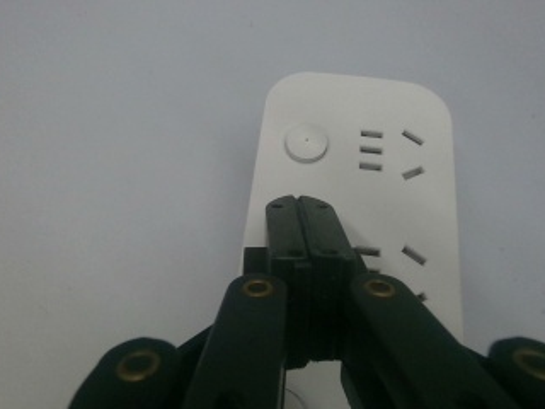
**Question:** What is the true 3D distance from the power strip seen at (356, 149) to the round switch seen at (305, 138)?
**Answer:** 18 millimeters

**Question:** How wide should I open the fingers to get around the round switch seen at (305, 138)?
**Answer:** 15 millimeters

**Question:** Give me the range from the camera to the round switch seen at (305, 138).
**Answer:** 125 millimeters

